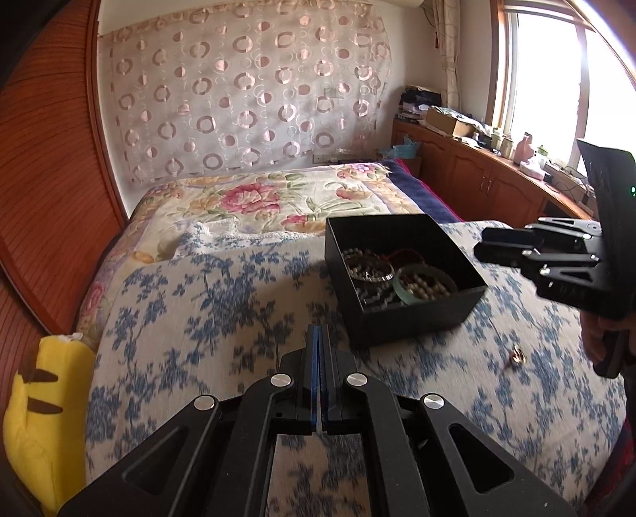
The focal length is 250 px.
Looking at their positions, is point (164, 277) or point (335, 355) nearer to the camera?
point (335, 355)

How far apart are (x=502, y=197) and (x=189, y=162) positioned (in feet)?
7.312

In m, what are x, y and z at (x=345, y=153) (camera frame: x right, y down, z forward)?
(0.238, -1.014, 1.940)

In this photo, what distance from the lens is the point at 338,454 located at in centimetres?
13.8

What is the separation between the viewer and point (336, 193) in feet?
3.532

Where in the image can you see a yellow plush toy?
(36, 410)

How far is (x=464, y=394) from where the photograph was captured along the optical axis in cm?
16.6

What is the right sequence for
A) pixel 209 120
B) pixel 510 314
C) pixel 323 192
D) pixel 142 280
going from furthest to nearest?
pixel 209 120 > pixel 323 192 > pixel 142 280 > pixel 510 314

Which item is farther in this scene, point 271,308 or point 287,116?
point 287,116

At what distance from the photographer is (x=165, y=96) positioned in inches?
47.50

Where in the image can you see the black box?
(402, 278)

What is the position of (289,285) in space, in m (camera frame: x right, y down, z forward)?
(-0.030, 0.016, 0.262)

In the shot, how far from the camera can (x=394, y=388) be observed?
0.176 m

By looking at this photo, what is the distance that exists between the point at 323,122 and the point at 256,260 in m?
1.892

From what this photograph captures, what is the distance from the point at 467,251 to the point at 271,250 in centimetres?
27.9

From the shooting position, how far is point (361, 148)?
6.391 ft

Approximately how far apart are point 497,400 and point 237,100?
204.9 cm

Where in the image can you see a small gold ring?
(518, 354)

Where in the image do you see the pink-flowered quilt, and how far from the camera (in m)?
(278, 195), 1.051 m

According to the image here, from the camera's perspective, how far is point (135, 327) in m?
0.208

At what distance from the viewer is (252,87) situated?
1403mm
